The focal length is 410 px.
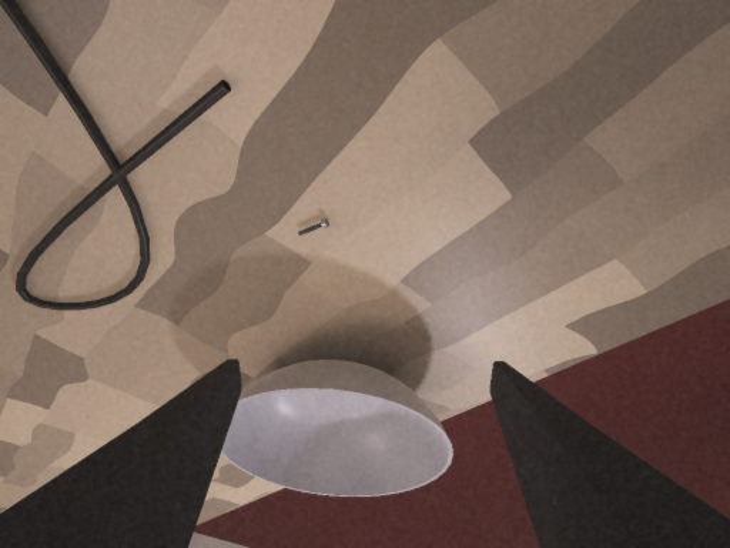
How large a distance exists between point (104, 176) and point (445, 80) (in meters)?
0.19

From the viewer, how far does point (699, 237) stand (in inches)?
9.00

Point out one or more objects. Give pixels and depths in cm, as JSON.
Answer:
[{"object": "bowl", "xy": [337, 431], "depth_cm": 39.1}, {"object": "bolt", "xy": [322, 223], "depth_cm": 23.2}]

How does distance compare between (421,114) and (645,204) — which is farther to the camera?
(645,204)

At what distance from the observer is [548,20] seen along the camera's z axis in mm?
163

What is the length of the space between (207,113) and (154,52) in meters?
0.03

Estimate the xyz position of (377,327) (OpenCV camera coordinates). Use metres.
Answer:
(0.009, 0.039, 0.299)

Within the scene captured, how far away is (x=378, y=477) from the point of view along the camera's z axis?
379 millimetres

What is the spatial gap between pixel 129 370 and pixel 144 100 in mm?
255

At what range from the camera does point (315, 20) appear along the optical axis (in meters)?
0.17

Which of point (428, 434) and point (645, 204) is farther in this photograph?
point (428, 434)

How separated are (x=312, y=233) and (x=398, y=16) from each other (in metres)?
0.12

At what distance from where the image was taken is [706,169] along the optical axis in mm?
201

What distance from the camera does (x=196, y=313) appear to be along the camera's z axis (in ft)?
0.99

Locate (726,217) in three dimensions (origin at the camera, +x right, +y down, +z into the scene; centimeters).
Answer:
(19.2, -3.0, 21.9)

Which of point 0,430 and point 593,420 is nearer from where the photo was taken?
point 0,430

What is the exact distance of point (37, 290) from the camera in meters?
0.29

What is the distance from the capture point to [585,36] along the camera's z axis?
16.6 cm
